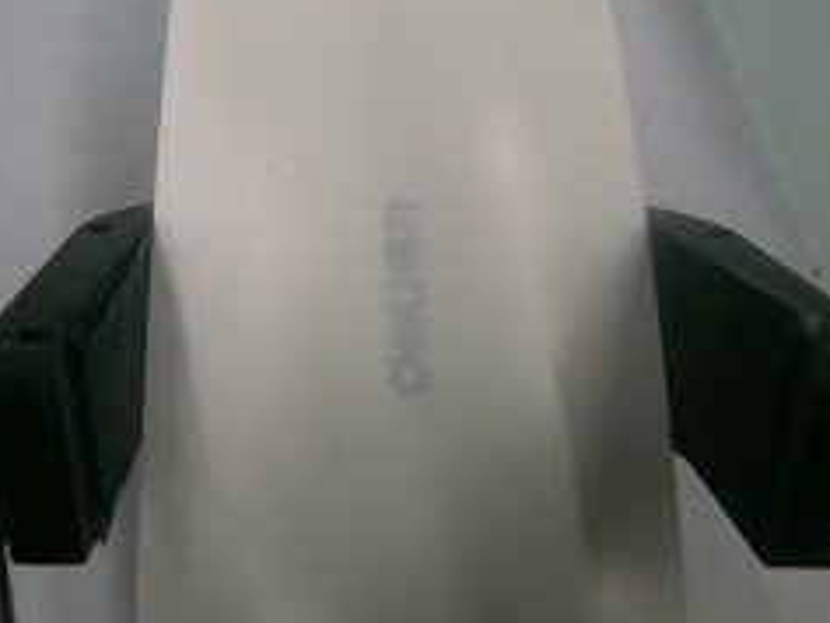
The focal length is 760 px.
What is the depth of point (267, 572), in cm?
8.2
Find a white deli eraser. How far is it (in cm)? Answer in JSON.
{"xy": [411, 488], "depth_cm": 8.4}
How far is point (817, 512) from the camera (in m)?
0.073
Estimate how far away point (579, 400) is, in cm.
8.6
